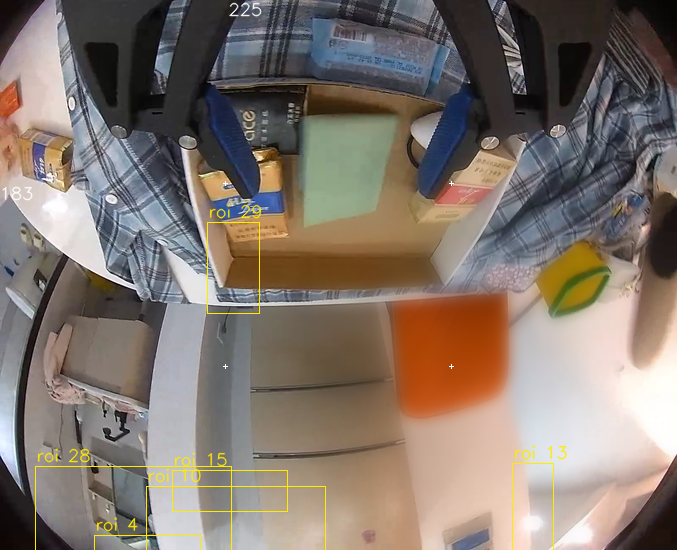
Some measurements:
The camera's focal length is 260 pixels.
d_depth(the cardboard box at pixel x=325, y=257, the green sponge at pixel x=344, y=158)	10.5 cm
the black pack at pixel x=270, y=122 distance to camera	14.5 cm
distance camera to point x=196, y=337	98.6 cm
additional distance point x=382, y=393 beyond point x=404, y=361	44.4 cm
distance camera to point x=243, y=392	126.6 cm
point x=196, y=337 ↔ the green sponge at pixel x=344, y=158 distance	110.0 cm
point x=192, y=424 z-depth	74.5 cm
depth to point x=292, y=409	78.2 cm
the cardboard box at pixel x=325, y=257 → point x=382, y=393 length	75.4 cm
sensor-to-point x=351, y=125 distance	15.5 cm
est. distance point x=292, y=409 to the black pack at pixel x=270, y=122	87.4 cm
